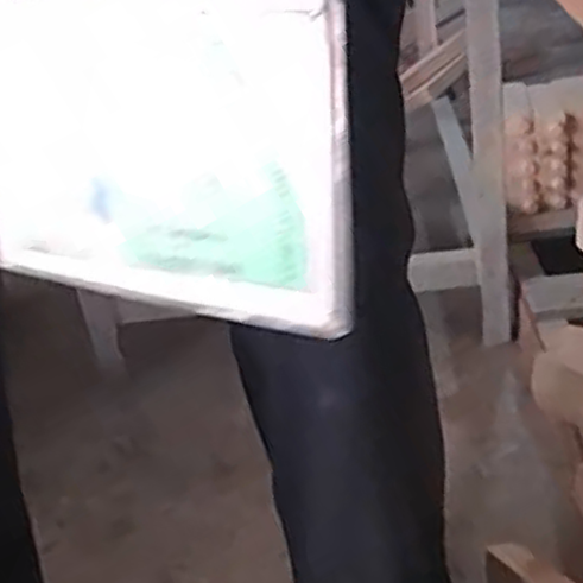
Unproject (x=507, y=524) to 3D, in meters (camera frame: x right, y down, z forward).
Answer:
(0.243, 0.262, 0.949)

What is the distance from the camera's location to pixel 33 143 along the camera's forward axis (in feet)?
0.659

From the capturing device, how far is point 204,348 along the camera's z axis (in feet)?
4.021

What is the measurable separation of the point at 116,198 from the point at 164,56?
0.116 ft

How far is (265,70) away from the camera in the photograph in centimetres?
16.4

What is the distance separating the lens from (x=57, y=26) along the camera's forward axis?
0.612ft

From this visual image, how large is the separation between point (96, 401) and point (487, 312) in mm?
574

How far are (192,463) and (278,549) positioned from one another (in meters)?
0.190

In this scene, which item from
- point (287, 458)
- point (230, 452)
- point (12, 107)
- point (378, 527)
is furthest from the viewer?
point (230, 452)

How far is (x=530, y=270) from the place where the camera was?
1245 mm

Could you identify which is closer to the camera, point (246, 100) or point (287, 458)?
point (246, 100)

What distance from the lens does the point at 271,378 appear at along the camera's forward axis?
0.582 m

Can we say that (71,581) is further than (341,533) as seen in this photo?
Yes

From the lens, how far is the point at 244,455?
1077 mm

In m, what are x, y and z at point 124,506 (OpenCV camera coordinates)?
(-0.202, 0.260, 1.046)

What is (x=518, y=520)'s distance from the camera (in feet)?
3.132

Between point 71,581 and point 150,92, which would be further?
point 71,581

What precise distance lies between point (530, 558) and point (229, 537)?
0.399 m

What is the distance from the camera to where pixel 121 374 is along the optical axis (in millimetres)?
1262

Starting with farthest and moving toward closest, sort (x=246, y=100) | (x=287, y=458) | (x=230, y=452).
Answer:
(x=230, y=452), (x=287, y=458), (x=246, y=100)

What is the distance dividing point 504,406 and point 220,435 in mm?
375

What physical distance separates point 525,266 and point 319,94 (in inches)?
45.03

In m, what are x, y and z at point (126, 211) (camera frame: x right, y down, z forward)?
(-0.037, -0.018, 0.193)
